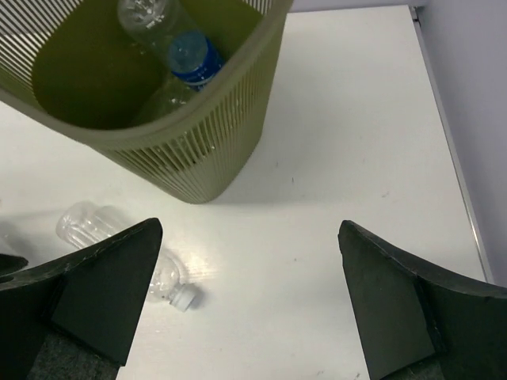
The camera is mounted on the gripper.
Operator: Is the white cap sitting left or right of the fingertips?
Robot: Left.
Operator: quick check: the blue label left or right of the tool tip
Robot: Left.
Operator: Along the gripper's pointing direction, how far is the fingertip plane from the bottle at (87, 223)? Answer in centimeters. No need to be exact.
Robot: 18 centimeters.
Operator: need to line the fingers up with the bottle at (87, 223), which way, left or right?
Robot: Left.
